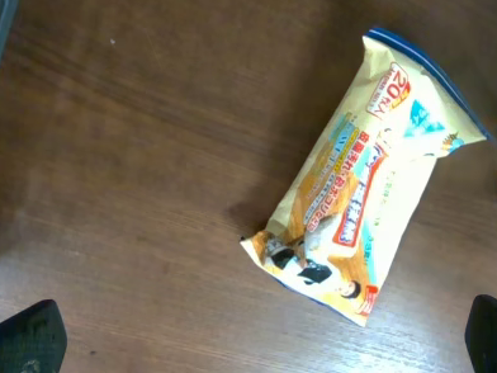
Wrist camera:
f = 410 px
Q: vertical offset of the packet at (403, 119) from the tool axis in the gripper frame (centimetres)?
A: 2.6 cm down.
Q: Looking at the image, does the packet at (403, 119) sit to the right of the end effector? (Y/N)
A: Y.
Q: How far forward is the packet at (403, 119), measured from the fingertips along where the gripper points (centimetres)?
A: Approximately 22.4 cm.
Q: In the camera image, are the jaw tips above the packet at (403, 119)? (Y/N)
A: N.
